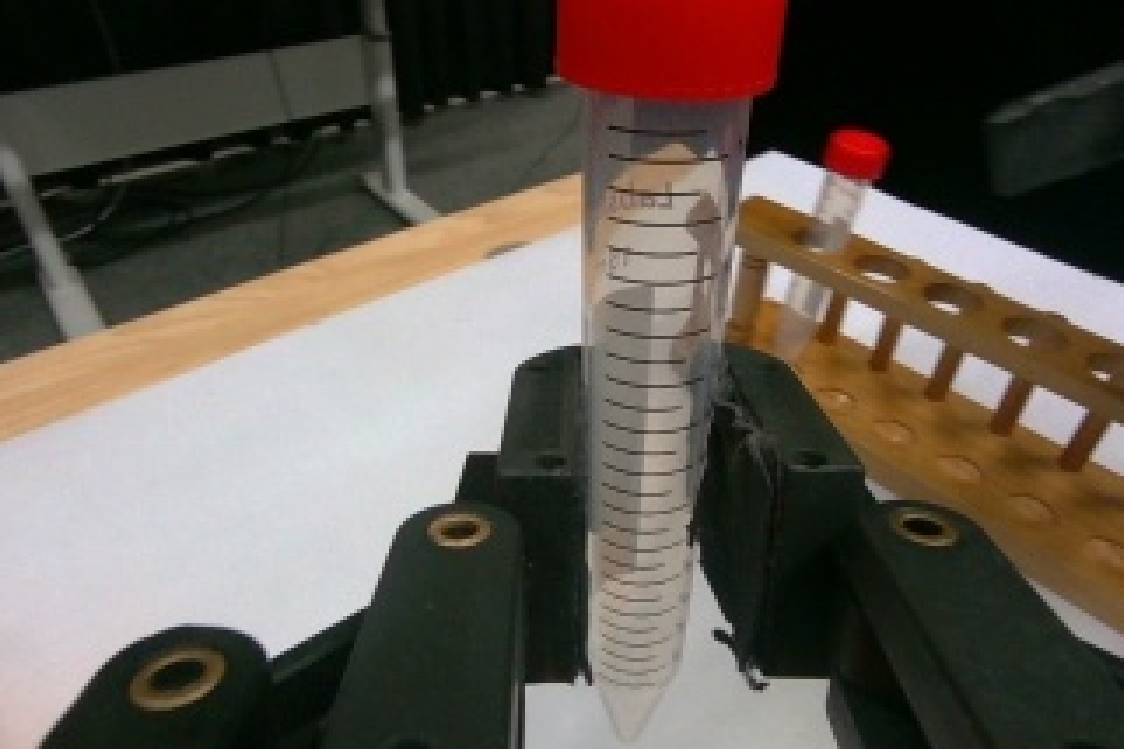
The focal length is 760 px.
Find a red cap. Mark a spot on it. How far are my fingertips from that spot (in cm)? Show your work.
Where the fingertips would meet: pixel (639, 437), depth ≈ 11.4 cm
Red cap: pixel (670, 26), depth ≈ 6.0 cm
Ahead = object depth − fingertip depth = 6.0 − 11.4 = -5.4 cm
Right of the fingertips ≈ -0.2 cm
Down from the fingertips ≈ -3.6 cm
Total distance = √(ahead² + right² + down²) = √((-5.4)² + (-0.2)² + (-3.6)²) = 6.5 cm
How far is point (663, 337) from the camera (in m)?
0.080
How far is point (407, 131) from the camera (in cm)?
223.8
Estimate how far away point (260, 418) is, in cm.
34.9
